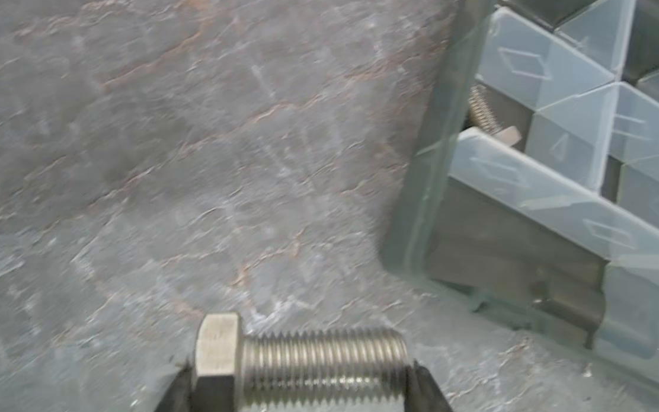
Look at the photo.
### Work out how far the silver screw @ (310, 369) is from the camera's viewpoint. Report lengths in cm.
Around 9.1 cm.

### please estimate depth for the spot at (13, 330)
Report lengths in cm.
17.4 cm, roughly.

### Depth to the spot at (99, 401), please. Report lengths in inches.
7.2 in or so.

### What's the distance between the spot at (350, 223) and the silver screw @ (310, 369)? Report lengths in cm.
I'd say 13.4 cm.

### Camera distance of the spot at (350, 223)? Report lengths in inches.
Looks like 8.7 in.

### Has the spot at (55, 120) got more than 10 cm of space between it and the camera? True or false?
true

